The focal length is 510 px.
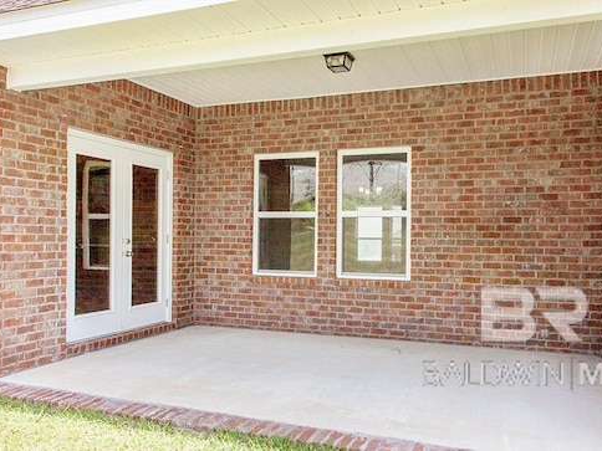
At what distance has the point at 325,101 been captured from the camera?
6.52 meters

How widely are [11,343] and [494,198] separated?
199 inches

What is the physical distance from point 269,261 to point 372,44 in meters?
3.90

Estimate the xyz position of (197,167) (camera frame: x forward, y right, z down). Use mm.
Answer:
(7277, -1446, -819)

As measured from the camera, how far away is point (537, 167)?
5516mm

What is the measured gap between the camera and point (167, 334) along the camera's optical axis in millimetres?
6551

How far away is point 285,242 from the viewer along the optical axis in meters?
6.86

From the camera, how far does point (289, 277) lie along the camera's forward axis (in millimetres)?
6716

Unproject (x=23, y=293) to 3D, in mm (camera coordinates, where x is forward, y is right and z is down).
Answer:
(4893, -2558, 631)

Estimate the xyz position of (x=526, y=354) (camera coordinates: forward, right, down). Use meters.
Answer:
(5.34, 2.41, 1.38)

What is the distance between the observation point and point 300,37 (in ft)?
12.3

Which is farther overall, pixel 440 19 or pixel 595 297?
pixel 595 297

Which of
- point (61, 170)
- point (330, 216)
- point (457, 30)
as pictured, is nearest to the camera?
point (457, 30)

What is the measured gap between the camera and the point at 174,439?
3295 mm

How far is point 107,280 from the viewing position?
19.4 feet

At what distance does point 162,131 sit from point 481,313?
452 centimetres

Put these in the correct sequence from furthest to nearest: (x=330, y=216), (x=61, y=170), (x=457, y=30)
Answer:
1. (x=330, y=216)
2. (x=61, y=170)
3. (x=457, y=30)

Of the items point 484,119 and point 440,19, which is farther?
point 484,119

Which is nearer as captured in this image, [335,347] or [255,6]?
[255,6]

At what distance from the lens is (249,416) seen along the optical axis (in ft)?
11.9

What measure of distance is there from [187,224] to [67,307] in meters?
2.12

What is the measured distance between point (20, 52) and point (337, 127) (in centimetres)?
347

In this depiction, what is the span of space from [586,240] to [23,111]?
5.78 metres
